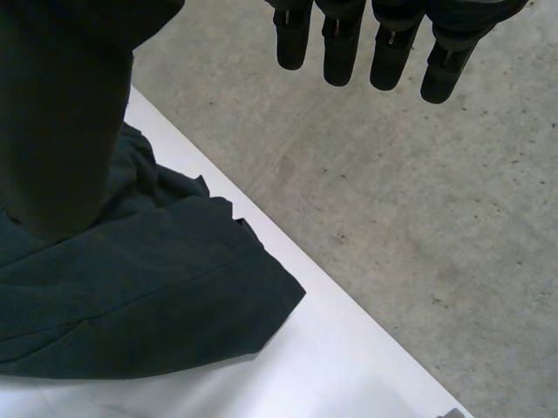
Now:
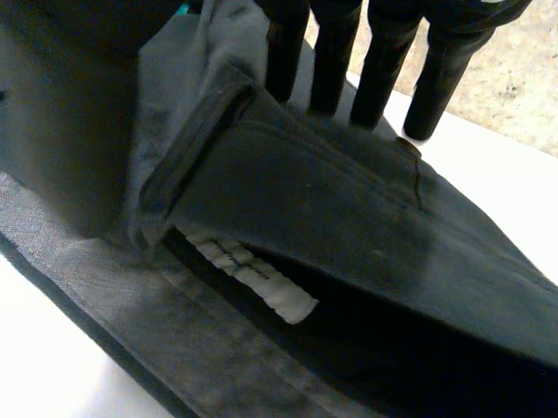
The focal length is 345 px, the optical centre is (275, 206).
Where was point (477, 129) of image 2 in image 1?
[307, 261]
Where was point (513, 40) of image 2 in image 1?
[349, 197]
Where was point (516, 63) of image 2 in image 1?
[348, 216]
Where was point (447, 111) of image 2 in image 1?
[290, 237]
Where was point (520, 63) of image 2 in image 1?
[350, 217]
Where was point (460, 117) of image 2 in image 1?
[299, 245]
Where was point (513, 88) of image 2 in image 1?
[342, 236]
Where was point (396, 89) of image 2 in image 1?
[255, 202]
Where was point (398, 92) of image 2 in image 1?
[255, 205]
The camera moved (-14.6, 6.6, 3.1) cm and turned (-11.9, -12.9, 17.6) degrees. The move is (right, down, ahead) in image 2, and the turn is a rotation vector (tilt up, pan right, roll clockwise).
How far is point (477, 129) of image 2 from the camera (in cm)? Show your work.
In image 1: (307, 261)
Lens distortion: small
Corrected for the turn = (307, 261) rotated by (11.9, 12.9, -17.6) degrees = (392, 166)
Parallax in x = 392 - 477 = -85 px
Pixels from centre = 392 - 275 = 117 px
Depth = (focal length · move right - pixels from centre · move ahead) / parallax = (345 · (-14.6) - 117 · 3.1) / (-85) = (-5037 - 362.7) / (-85) = -5399.7 / (-85) = 63.5 cm
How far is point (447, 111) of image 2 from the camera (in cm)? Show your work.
In image 1: (290, 237)
Lens distortion: small
Corrected for the turn = (290, 237) rotated by (11.9, 12.9, -17.6) degrees = (367, 147)
Parallax in x = 367 - 447 = -80 px
Pixels from centre = 367 - 275 = 92 px
Depth = (focal length · move right - pixels from centre · move ahead) / parallax = (345 · (-14.6) - 92 · 3.1) / (-80) = (-5037 - 285.2) / (-80) = -5322.2 / (-80) = 66.5 cm
